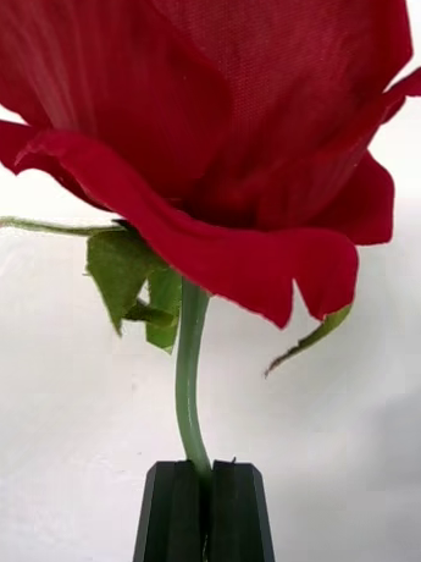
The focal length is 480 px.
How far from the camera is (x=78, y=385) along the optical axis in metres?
0.184

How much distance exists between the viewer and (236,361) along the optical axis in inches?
7.62

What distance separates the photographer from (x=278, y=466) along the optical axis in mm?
192

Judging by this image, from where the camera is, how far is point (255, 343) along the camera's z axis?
0.641ft

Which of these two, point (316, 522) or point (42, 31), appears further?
point (316, 522)

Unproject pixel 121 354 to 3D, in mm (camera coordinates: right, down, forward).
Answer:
(-34, 28, 187)

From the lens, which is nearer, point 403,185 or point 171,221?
point 171,221

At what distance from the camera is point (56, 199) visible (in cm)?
18.9

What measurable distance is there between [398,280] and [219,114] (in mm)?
160

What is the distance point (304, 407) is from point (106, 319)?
0.281ft

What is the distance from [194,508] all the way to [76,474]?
0.091 m

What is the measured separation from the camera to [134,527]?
0.598 ft

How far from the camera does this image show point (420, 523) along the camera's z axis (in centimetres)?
19.8

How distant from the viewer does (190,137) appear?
0.236 ft

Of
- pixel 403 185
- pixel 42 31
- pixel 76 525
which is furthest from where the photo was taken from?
pixel 403 185

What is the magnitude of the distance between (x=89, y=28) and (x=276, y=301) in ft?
0.160

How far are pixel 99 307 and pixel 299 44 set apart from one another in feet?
0.457

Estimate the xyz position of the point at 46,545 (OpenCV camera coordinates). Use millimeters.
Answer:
(-58, 94, 177)

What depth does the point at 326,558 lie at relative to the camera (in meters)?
0.191

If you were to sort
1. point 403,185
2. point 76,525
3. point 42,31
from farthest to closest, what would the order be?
point 403,185 > point 76,525 > point 42,31

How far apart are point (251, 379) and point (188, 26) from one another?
5.86 inches

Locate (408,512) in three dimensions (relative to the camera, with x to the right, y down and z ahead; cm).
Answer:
(7.8, 9.1, 19.8)

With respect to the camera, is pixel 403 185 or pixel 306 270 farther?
pixel 403 185
